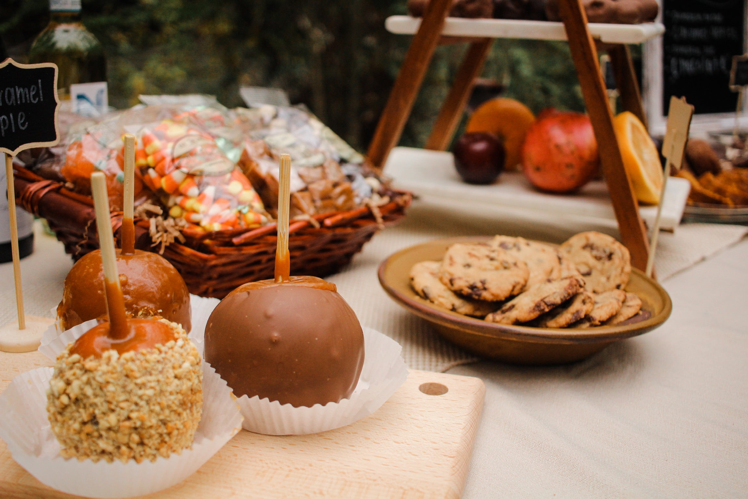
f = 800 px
To fit around the caramel apple @ (131,271), the fingers should spread 3.0 in.
Comparing the real dimensions of the brown ceramic plate @ (518,336) and the nut-covered caramel apple @ (125,376), the bigger is the brown ceramic plate.
At its longest, the wicker basket @ (214,250) measures roughly 12.5 in.
